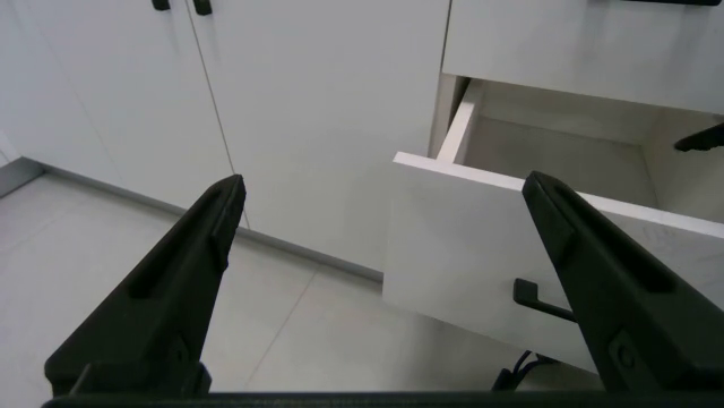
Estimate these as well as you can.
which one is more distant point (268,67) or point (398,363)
point (398,363)
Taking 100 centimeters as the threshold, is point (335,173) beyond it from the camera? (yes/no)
no
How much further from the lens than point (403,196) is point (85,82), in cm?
37.2 centimeters
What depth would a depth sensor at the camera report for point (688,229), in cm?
27.7 centimeters
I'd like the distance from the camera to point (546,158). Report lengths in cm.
62.0 centimeters
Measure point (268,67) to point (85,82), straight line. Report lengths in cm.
44.9 centimeters
